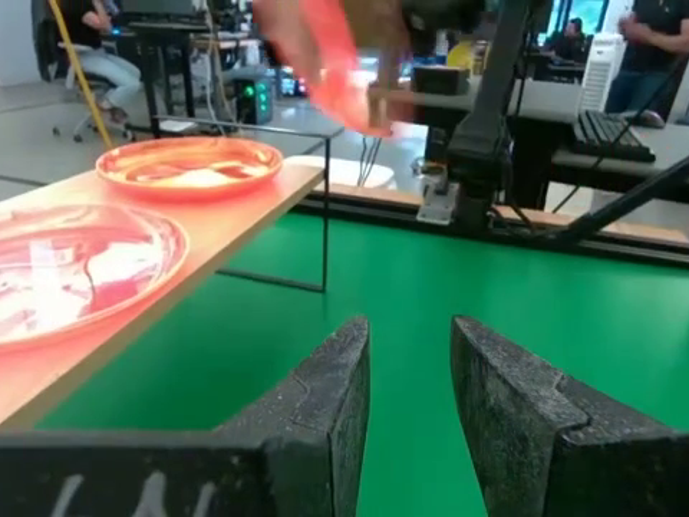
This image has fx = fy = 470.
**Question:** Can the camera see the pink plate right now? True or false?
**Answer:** True.

